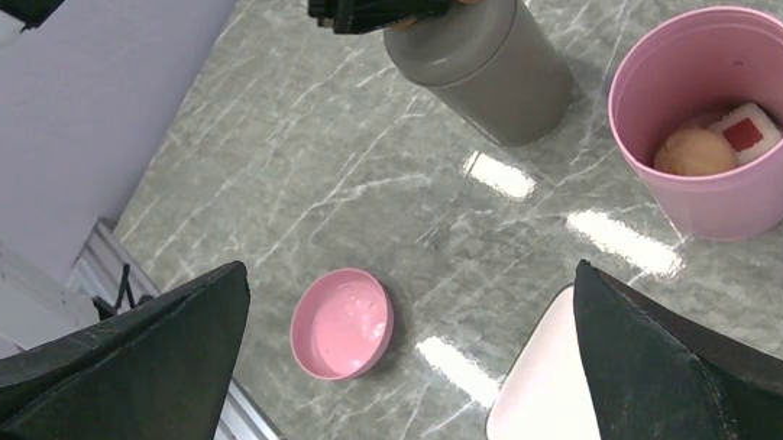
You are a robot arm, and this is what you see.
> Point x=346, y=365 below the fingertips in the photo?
yes
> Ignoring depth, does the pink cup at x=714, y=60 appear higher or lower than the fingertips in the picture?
higher
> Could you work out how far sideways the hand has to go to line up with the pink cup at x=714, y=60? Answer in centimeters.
right 19.4 centimeters
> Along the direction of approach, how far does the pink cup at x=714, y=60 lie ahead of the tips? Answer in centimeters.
23.5 centimeters
